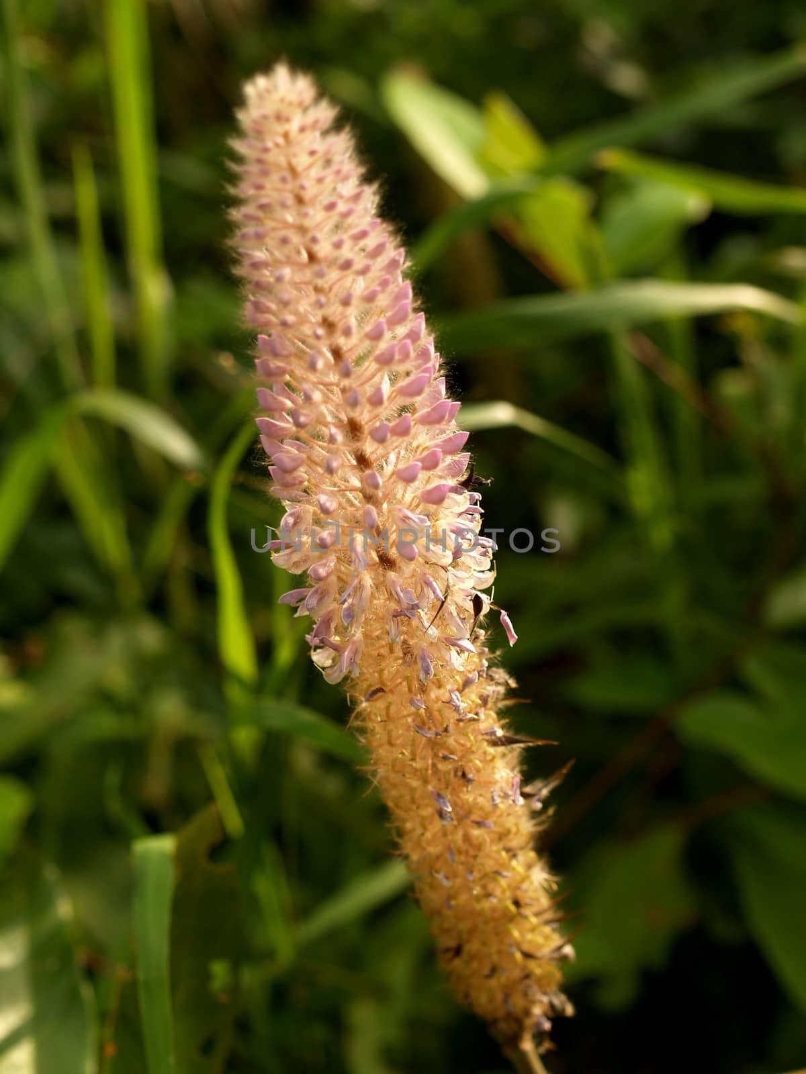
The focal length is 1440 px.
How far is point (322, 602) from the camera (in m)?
0.18
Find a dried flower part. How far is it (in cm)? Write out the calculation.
Location: (391, 546)
Edge pixels: (271, 72), (519, 1034)
Apparent span = sqrt((519 - 271)^2 + (1034 - 72)^2) = 993 px
Physical span ≈ 12.5 cm
Distance from the camera = focal length * physical span / apparent span = 1440 * 12.5 / 993 = 18.1 cm
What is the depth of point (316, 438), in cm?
18.3
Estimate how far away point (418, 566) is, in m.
0.18
